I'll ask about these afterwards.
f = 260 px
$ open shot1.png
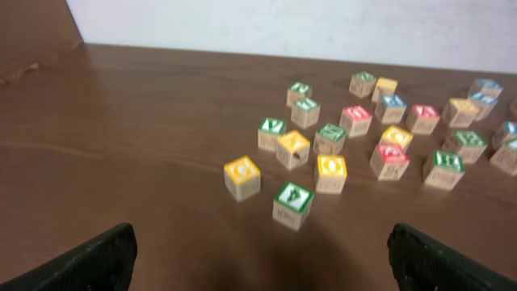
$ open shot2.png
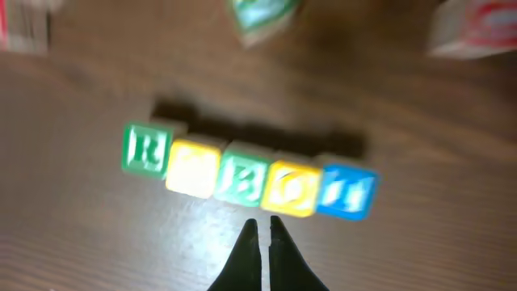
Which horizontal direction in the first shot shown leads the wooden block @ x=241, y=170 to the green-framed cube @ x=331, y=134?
right
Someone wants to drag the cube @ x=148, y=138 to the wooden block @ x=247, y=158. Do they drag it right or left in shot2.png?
right
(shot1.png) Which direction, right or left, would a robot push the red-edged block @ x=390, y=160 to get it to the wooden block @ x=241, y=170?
left
